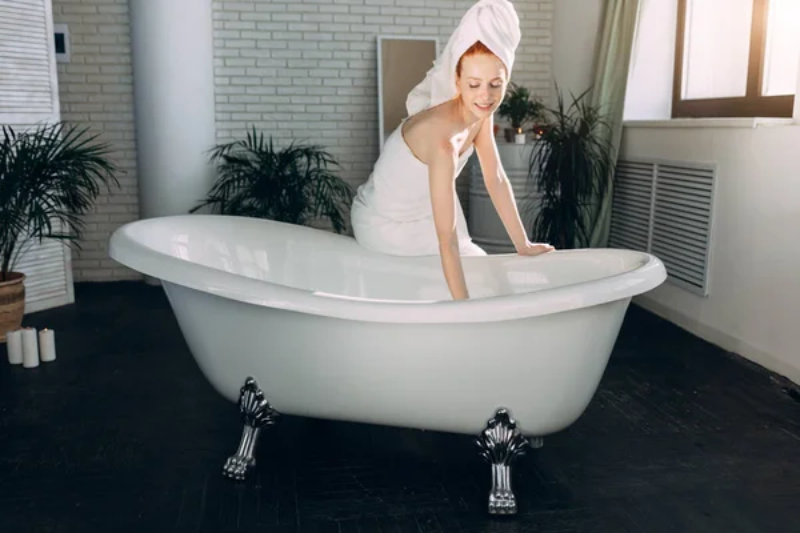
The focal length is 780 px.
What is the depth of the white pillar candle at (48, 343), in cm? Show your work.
Edges: (45, 327), (48, 362)
Real span ≈ 15.9 cm
Span in pixels = √((48 − 45)² + (362 − 327)²) = 35 px
Depth = focal length × real span / span in pixels = 780 × 15.9 / 35 = 354.3 cm
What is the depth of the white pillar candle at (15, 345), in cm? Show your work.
Edges: (13, 330), (15, 365)
Real span ≈ 15.7 cm
Span in pixels = √((15 − 13)² + (365 − 330)²) = 35 px
Depth = focal length × real span / span in pixels = 780 × 15.7 / 35 = 349.9 cm
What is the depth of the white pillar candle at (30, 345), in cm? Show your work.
Edges: (30, 327), (31, 367)
Real span ≈ 18.3 cm
Span in pixels = √((31 − 30)² + (367 − 327)²) = 40 px
Depth = focal length × real span / span in pixels = 780 × 18.3 / 40 = 356.9 cm
